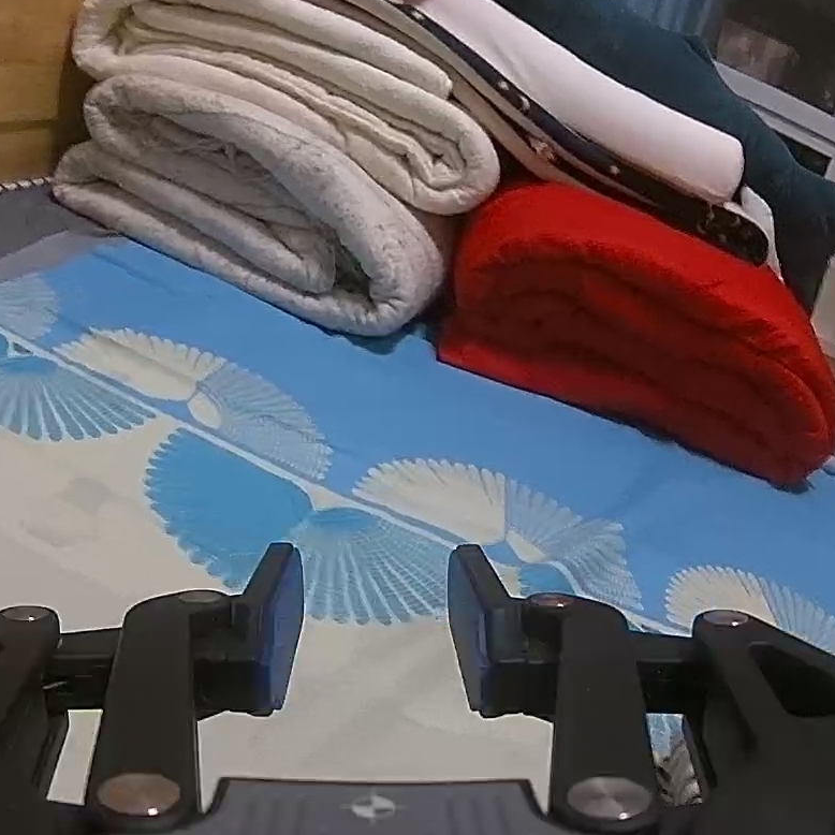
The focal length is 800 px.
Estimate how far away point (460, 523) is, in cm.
66.7
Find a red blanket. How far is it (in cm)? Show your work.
Location: (583, 304)
Edge pixels: (620, 418), (687, 235)
Size in the image = sqrt((687 - 620)^2 + (418 - 235)^2) = 195 px
Actual size ≈ 25.4 cm
Depth = focal length * actual size / size in the image = 800 * 25.4 / 195 = 104.2 cm
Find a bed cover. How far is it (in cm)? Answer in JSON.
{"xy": [93, 434], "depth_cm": 60.1}
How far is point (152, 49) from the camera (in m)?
1.011
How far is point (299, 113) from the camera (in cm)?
96.5
